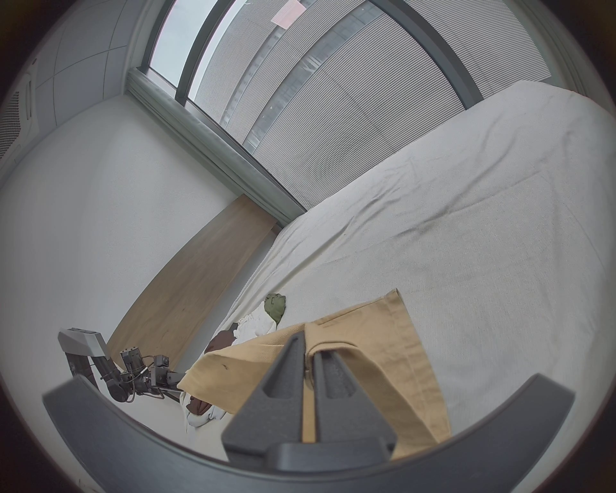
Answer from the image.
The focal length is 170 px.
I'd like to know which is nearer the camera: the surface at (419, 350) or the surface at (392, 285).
The surface at (419, 350).
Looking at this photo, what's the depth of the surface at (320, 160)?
106.5 centimetres.
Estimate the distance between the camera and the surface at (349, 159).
98.5 centimetres.
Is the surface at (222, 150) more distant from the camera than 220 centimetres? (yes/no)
No.
